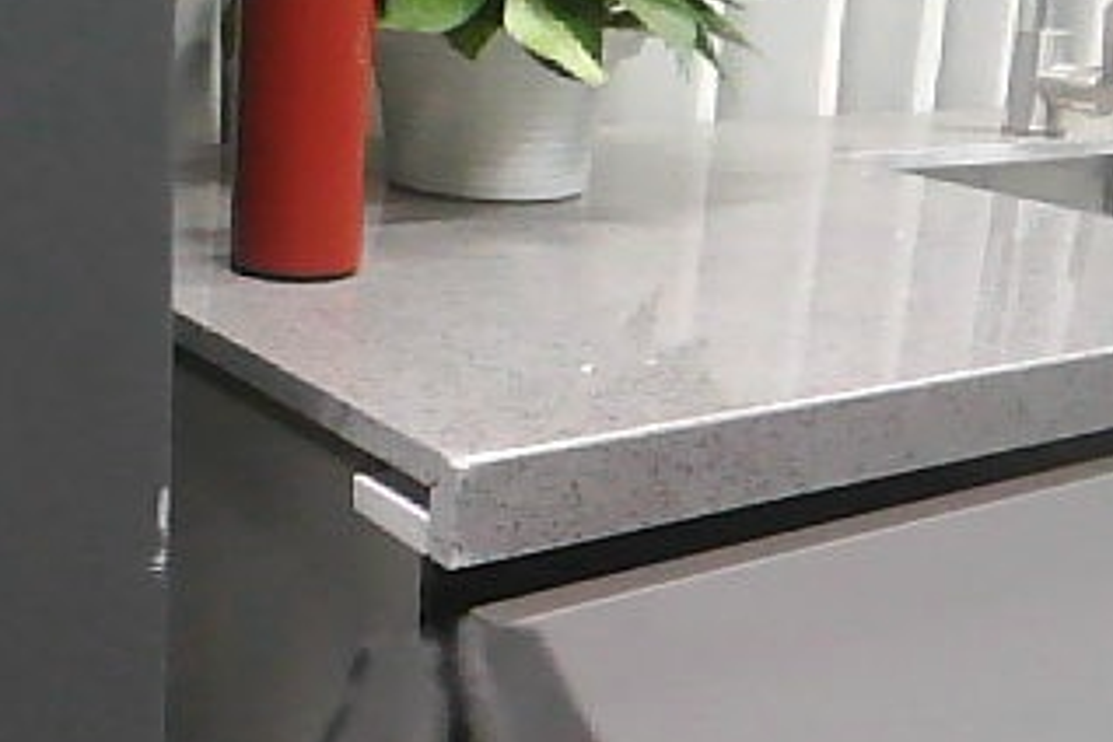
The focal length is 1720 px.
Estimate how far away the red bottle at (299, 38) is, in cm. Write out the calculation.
Actual size: about 6.8 cm
Opposite edges: (242, 36), (368, 41)
Size in the image = sqrt((368 - 242)^2 + (41 - 36)^2) = 126 px
Depth = focal length * actual size / size in the image = 1720 * 6.8 / 126 = 92.8 cm
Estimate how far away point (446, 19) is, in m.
1.127
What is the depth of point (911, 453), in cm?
82.8
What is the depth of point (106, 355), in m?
0.515
